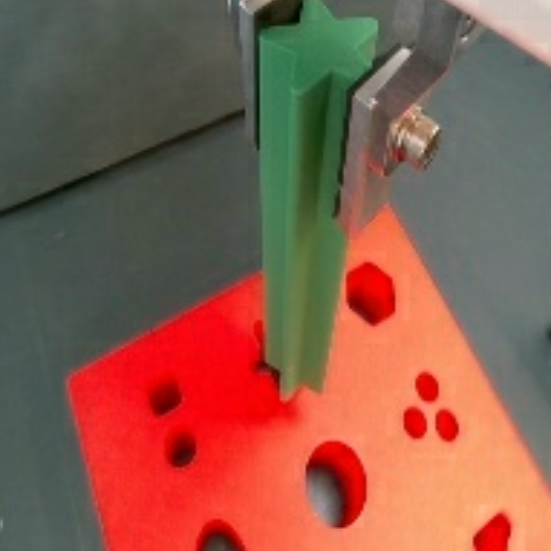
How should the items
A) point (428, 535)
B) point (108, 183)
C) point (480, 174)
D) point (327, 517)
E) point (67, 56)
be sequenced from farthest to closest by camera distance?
1. point (480, 174)
2. point (108, 183)
3. point (67, 56)
4. point (327, 517)
5. point (428, 535)

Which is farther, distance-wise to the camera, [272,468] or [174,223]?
[174,223]

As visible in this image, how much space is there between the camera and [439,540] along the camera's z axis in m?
0.25

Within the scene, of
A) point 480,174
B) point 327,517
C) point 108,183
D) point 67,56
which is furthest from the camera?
point 480,174

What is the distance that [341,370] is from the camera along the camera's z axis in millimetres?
281

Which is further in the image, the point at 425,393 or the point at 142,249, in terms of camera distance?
the point at 142,249

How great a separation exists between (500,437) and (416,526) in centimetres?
7.1

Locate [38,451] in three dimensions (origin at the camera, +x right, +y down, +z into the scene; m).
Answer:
(-0.151, 0.084, 0.293)

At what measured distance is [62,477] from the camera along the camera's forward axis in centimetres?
28.9

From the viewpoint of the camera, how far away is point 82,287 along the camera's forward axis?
1.104 ft

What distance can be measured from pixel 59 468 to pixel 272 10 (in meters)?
0.26

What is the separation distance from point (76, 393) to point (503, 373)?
0.992 feet

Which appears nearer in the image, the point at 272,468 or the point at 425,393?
the point at 272,468

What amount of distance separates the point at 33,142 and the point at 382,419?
0.29 meters

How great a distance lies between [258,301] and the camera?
0.29 m

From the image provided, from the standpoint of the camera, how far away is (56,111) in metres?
0.34

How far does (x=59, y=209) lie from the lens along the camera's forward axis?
14.10 inches

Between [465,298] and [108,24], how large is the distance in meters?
0.33

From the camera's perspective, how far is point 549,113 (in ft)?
1.50

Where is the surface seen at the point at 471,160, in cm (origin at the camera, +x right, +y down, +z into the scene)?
(18.7, -8.3, 42.3)

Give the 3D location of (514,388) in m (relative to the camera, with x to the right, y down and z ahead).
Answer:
(0.184, 0.065, 0.343)

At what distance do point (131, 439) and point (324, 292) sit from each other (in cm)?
13.8

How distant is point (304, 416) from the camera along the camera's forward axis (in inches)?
10.57
